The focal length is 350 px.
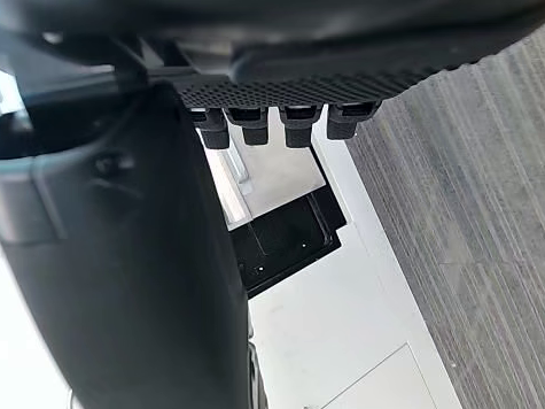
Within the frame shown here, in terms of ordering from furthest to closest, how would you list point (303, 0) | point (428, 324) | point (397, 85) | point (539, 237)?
point (428, 324)
point (539, 237)
point (397, 85)
point (303, 0)

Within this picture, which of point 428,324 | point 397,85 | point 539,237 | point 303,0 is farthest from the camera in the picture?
point 428,324

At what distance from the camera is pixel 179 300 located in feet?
0.179

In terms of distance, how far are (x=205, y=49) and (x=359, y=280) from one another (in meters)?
1.120

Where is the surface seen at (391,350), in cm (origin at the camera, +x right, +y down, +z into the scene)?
(37.6, 46.4, 110.3)

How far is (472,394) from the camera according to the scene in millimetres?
1159

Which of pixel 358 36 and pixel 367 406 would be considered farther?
pixel 367 406

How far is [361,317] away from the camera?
1.080 meters

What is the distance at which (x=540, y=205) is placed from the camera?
767 mm

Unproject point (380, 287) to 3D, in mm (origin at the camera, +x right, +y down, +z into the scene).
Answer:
(348, 271, 1129)

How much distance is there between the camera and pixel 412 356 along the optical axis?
1.130 m

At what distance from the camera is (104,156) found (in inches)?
1.77

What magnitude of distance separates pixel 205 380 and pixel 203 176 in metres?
0.036

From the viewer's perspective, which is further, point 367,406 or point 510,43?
point 367,406

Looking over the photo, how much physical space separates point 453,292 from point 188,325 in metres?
1.183

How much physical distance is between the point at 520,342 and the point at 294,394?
2.042ft

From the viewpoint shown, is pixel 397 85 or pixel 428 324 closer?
pixel 397 85

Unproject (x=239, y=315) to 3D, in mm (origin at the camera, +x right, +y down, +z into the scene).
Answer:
(-7, 23, 71)

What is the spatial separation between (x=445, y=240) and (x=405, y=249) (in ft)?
0.575

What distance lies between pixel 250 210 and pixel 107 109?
58.9 centimetres

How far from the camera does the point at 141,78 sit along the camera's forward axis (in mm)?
54

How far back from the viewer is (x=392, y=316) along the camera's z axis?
112.8 centimetres

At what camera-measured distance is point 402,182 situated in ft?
3.518
